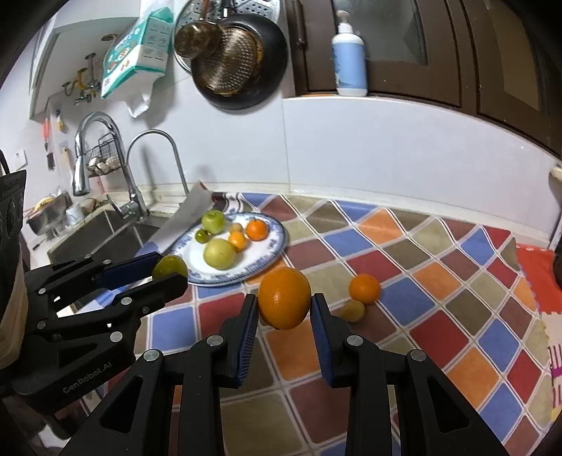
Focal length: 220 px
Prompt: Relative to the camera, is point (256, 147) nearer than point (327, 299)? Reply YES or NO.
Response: NO

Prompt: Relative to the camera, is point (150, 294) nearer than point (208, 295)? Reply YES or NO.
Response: YES

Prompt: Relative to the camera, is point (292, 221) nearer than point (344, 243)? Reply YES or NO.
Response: NO

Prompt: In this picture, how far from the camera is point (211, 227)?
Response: 406 mm

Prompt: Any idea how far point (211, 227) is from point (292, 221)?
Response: 166 mm

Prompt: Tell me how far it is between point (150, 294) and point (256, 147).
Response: 403 mm

